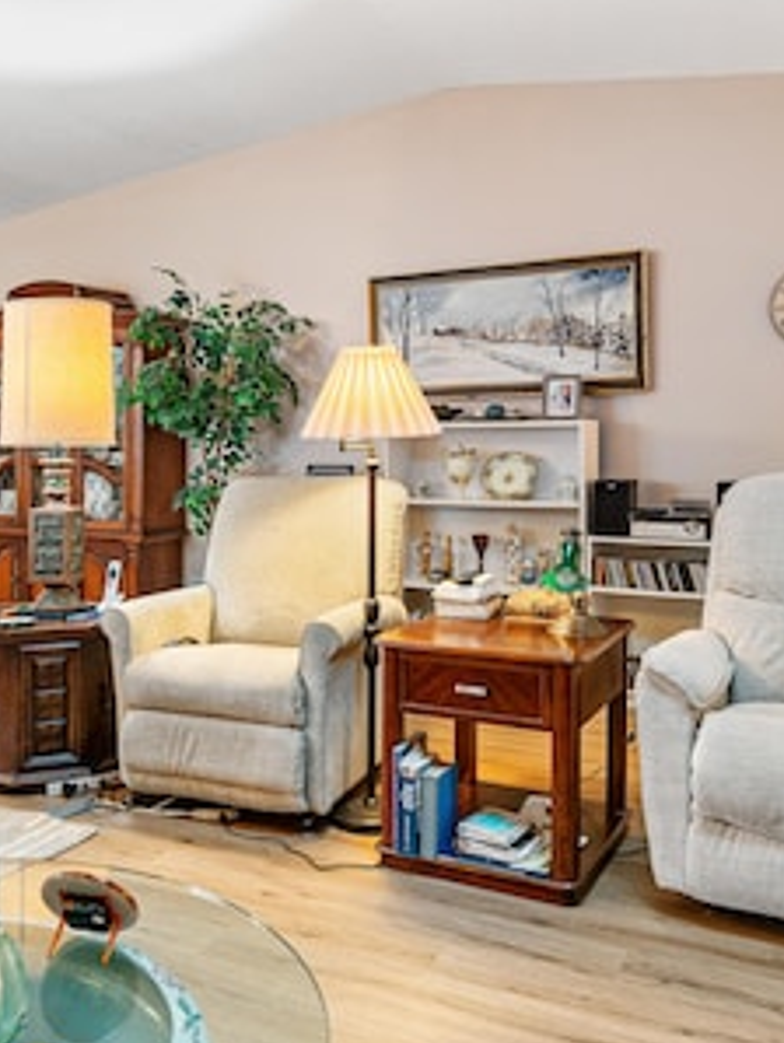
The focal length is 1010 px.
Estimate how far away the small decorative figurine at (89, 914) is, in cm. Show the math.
Edge pixels: (42, 902), (138, 902)
Actual size ≈ 14.2 cm
Size in the image = 138 - 42 = 96 px
Distance from the camera = focal length · actual size / size in the image = 1010 · 14.2 / 96 = 149.4 cm
